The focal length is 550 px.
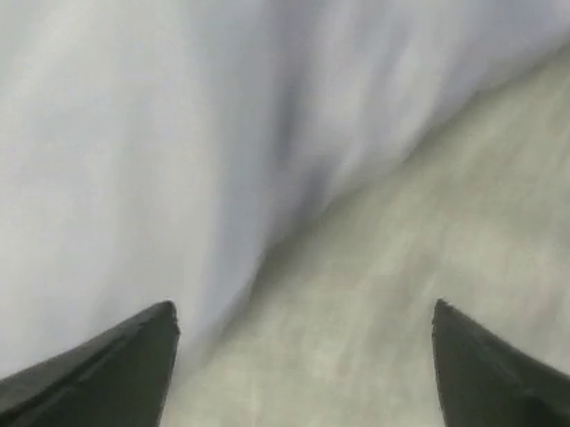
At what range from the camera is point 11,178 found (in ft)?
1.053

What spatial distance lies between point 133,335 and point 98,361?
0.67 inches

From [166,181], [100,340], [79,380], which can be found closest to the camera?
[79,380]

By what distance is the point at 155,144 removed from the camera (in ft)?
0.981

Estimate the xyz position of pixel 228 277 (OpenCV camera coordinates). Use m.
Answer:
(-0.031, 0.036, 0.304)

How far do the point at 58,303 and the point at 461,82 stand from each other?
25.9cm

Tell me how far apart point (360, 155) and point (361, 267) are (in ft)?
0.196

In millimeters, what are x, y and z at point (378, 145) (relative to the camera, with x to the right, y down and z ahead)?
(48, -34, 278)

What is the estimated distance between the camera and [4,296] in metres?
0.337

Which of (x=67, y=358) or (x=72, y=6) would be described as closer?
(x=67, y=358)

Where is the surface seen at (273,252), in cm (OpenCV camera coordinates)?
(-0.6, 2.2, 29.9)

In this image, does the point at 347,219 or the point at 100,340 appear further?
the point at 347,219

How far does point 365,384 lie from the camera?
0.302 metres

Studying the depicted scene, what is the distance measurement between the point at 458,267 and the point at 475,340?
17.9 cm

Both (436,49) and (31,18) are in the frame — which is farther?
(31,18)

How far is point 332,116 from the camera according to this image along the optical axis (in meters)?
0.279

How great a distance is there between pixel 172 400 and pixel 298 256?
0.122m

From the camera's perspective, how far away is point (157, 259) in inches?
12.28

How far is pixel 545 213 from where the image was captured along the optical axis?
0.267 meters

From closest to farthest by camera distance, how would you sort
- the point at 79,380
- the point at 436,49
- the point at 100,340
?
the point at 79,380 < the point at 100,340 < the point at 436,49

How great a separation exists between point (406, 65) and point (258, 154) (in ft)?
0.284

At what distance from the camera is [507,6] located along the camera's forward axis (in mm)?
255

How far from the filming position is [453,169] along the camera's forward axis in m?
0.273
